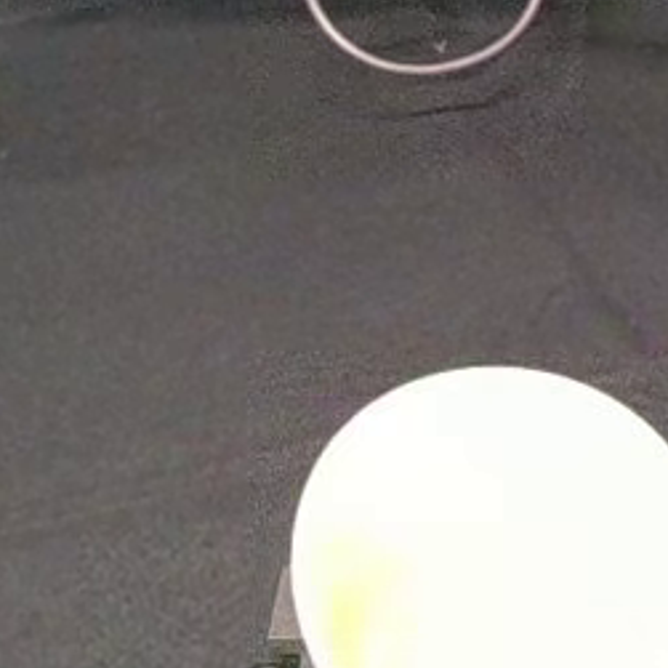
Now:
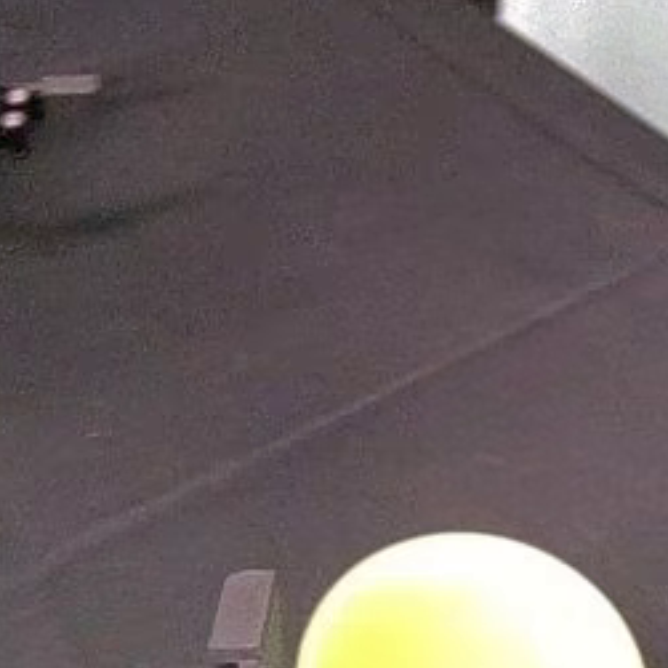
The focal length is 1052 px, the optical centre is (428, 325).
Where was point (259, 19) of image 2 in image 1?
out of view
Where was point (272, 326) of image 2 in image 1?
out of view
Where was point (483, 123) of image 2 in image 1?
out of view
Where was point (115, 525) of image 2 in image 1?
out of view
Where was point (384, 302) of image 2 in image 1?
out of view
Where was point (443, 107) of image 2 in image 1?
out of view
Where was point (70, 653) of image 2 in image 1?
out of view
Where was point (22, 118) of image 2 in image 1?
out of view
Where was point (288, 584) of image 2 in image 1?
out of view
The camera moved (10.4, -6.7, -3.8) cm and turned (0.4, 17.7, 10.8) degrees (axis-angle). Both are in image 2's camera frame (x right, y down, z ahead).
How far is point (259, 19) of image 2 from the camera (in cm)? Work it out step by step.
Same point in image 1: out of view, so can't triangulate
Depth ≈ 58.3 cm
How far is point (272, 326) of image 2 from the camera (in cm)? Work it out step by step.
Same point in image 1: out of view, so can't triangulate
Depth ≈ 40.7 cm
